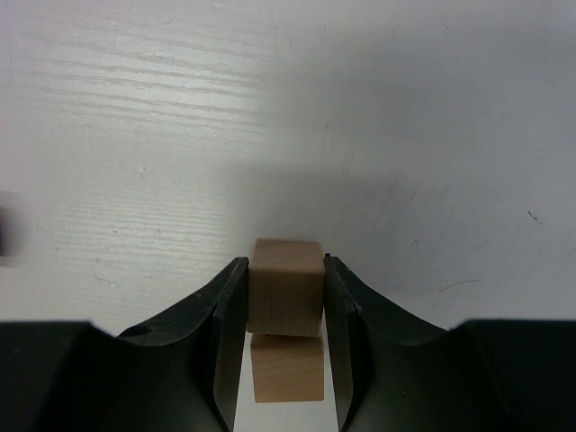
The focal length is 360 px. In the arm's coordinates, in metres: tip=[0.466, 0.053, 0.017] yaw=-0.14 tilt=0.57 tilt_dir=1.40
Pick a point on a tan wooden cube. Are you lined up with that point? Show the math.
Tan wooden cube: at (286, 274)
Where the gripper would land: (284, 264)
Gap right in the picture ≈ 0.000 m
Gap up in the picture ≈ 0.005 m (as if seen from straight overhead; perspective puts the point's pixel below the landing spot)
Picture right, in the arm's axes = (cos(yaw), sin(yaw)) = (cos(-0.14), sin(-0.14)) = (0.990, -0.140)
Picture up, in the arm's axes = (-sin(yaw), cos(yaw)) = (0.140, 0.990)
Move = gap right * picture right + gap up * picture up = 0.000 * (0.990, -0.140) + 0.005 * (0.140, 0.990) = (0.001, 0.005) m
Goal = tip + move = (0.466, 0.053) + (0.001, 0.005) = (0.467, 0.058) m
Length of the move = sqrt(0.001^2 + 0.005^2) = 0.005 m
Lined up (within 0.02 m)? 0.005 < 0.02, so yes
